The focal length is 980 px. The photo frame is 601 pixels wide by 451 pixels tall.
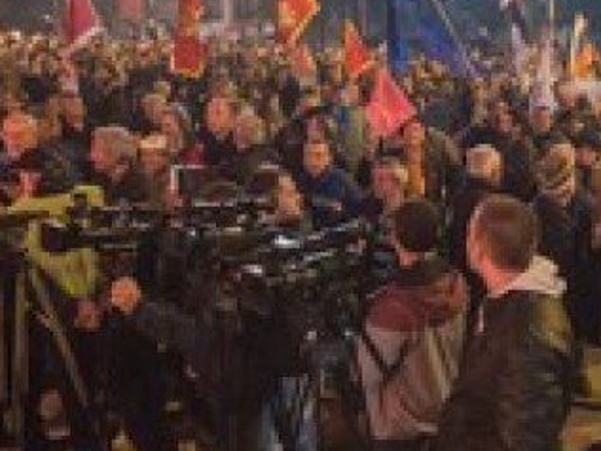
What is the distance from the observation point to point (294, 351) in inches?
164

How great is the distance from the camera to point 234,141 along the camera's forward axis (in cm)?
960

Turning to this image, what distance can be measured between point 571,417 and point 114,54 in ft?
52.7

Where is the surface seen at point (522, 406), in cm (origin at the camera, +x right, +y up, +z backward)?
(84, -68, -360)

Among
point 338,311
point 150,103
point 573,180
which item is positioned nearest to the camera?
point 338,311

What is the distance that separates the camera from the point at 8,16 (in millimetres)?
52104

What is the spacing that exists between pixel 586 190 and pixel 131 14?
10066 millimetres

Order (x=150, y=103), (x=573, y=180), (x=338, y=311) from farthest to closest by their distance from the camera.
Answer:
(x=150, y=103) → (x=573, y=180) → (x=338, y=311)

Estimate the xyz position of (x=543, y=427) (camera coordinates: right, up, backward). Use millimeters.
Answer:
(929, -770, -3636)

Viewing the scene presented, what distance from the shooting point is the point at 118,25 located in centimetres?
5276

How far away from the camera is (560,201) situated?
25.0 ft

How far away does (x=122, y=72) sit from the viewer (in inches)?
679

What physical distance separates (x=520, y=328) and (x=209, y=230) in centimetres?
129

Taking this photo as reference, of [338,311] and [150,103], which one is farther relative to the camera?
[150,103]

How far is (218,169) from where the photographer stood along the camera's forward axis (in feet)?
29.5

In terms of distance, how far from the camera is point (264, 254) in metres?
3.67

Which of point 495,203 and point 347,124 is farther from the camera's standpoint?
point 347,124

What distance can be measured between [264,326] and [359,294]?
41 centimetres

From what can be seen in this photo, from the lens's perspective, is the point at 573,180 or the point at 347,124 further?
the point at 347,124

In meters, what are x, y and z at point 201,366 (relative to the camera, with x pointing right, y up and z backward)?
(-0.41, -0.60, -4.17)

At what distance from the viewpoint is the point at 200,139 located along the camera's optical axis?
10.5 meters

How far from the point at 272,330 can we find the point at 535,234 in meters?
1.10

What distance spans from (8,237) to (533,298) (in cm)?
240
